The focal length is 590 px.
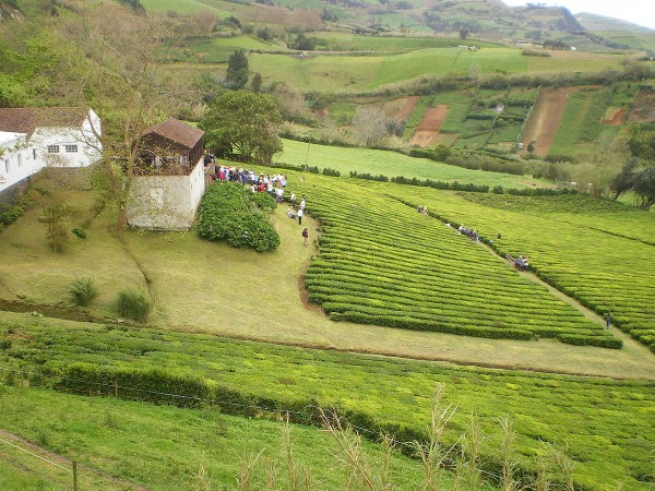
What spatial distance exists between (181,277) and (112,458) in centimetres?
1832

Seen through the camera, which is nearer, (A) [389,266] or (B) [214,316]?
(B) [214,316]

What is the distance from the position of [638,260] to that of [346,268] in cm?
3564

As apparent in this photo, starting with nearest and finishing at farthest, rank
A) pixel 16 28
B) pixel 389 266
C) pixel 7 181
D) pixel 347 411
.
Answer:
pixel 347 411
pixel 7 181
pixel 389 266
pixel 16 28

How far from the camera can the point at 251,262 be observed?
3800 centimetres

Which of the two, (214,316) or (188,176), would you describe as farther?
(188,176)

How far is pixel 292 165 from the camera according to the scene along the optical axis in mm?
79500

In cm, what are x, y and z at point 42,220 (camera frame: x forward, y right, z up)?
(3481, -1685, 145)

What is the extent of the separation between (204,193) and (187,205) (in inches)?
212

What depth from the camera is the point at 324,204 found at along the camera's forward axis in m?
54.3

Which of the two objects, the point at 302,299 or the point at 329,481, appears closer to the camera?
the point at 329,481

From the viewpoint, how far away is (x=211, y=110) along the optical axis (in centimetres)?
6738

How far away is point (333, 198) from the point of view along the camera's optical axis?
58438mm

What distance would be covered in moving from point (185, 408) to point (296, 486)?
12162 mm

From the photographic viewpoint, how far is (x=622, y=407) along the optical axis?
3006 cm

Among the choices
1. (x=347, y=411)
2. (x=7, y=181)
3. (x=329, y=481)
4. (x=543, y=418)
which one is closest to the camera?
(x=329, y=481)

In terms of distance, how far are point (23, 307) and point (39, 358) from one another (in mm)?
6468

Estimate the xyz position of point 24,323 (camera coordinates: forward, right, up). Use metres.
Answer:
(24.34, -12.51, -3.22)

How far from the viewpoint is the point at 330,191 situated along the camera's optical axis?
202 feet

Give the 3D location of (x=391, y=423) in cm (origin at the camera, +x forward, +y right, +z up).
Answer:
(2180, 236, -660)

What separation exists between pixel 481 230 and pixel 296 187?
65.6 feet

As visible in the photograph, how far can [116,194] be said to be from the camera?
3600 cm

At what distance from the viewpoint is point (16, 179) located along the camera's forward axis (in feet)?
121
